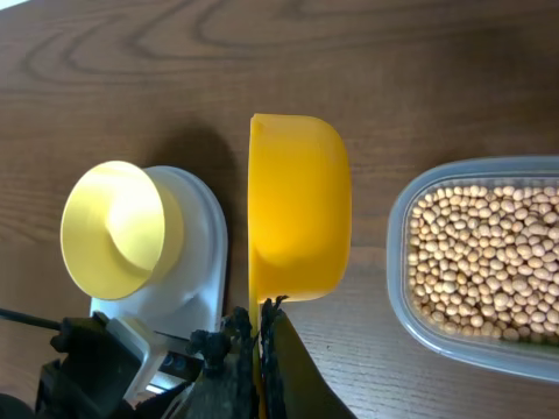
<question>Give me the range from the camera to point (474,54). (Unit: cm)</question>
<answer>30.7cm</answer>
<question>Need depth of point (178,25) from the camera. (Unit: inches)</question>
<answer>16.1in</answer>
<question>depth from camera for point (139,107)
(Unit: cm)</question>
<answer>41.8cm</answer>
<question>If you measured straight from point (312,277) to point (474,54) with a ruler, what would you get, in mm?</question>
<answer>290mm</answer>
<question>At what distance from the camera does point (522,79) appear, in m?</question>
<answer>0.294m</answer>
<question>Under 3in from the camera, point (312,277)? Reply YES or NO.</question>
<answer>NO</answer>
